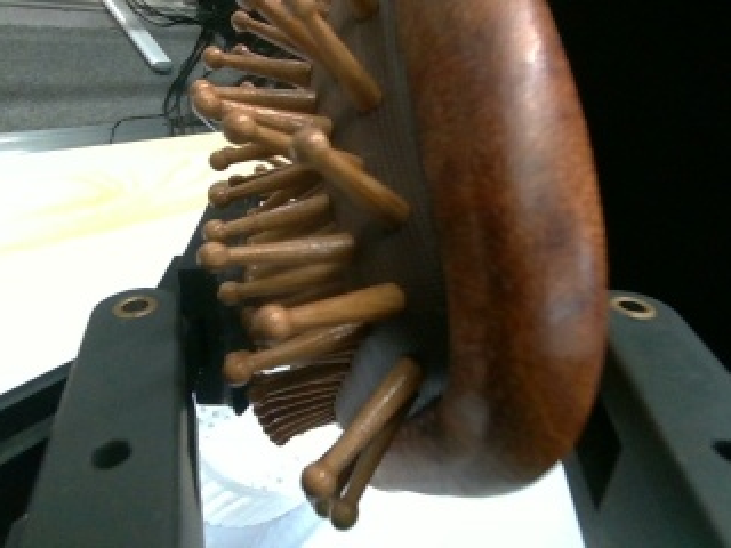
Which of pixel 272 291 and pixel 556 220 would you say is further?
pixel 272 291

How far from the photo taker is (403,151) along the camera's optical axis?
7.5 centimetres

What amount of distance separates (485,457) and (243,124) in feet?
0.214

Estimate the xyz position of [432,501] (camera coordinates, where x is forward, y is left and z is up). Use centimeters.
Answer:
(34.4, -4.6, -15.6)

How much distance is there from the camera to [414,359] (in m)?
0.080

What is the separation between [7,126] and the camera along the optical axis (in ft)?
3.691

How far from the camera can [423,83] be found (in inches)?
2.44

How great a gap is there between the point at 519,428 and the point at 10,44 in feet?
5.538

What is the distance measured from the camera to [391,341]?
0.084 meters

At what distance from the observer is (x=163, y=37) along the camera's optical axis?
168.0 cm

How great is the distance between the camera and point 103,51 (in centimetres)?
147.4

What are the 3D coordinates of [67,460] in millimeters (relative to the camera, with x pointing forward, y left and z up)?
(54, 34, -21)

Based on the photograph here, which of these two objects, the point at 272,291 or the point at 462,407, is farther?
the point at 272,291

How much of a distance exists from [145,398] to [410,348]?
4.0 cm

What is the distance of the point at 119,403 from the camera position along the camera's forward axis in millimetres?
62

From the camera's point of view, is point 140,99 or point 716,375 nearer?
point 716,375

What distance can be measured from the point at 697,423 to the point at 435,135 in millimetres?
48
